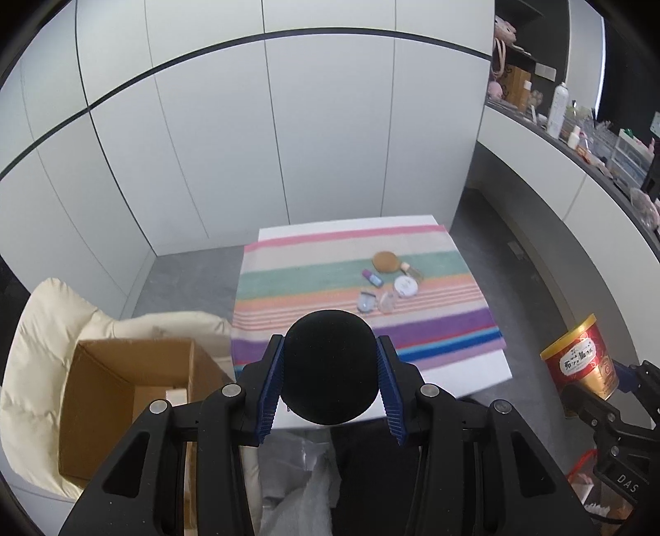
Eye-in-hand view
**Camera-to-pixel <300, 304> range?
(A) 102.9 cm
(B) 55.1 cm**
B

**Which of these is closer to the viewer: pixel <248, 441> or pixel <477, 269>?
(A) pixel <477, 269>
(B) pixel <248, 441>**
B

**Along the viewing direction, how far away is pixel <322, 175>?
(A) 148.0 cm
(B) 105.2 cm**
B

